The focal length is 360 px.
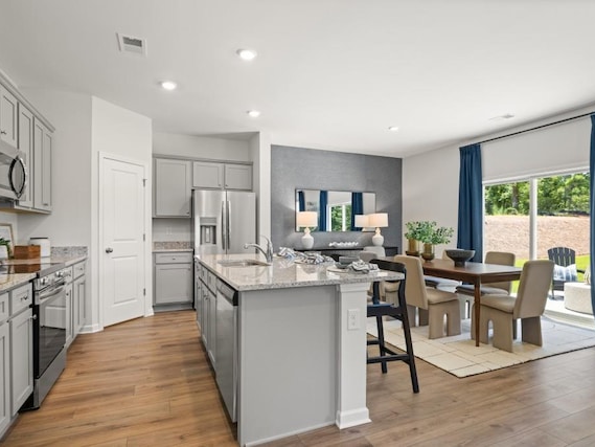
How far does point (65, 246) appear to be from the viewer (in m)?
4.02

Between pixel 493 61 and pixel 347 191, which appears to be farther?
pixel 347 191

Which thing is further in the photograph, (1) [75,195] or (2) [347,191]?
(2) [347,191]

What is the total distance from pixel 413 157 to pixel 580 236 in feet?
10.8

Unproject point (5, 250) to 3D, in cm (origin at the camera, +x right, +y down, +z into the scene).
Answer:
(-240, 22, 300)

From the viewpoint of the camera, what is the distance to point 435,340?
12.0 feet

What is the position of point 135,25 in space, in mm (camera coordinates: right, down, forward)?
(-1209, -1476, 2697)

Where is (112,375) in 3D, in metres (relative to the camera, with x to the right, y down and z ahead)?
(-1.50, 1.23, 2.93)

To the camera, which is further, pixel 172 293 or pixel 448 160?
pixel 448 160

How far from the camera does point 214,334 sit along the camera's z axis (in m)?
2.65

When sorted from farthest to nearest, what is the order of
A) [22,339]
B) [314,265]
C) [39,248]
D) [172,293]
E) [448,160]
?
[448,160] → [172,293] → [39,248] → [314,265] → [22,339]

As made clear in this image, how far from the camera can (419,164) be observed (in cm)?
702

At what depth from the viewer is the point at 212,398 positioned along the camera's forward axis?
2.51 meters

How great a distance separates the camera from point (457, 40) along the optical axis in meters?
2.83

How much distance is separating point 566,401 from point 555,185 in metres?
3.45

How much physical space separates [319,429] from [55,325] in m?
2.09

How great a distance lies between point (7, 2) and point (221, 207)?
3253mm

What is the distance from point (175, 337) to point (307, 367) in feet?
7.72

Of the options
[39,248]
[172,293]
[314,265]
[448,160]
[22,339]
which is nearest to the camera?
[22,339]

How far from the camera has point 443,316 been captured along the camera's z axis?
3.84m

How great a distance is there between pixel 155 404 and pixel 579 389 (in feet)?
9.93

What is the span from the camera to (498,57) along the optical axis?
310 centimetres

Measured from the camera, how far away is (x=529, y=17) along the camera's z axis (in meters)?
2.52
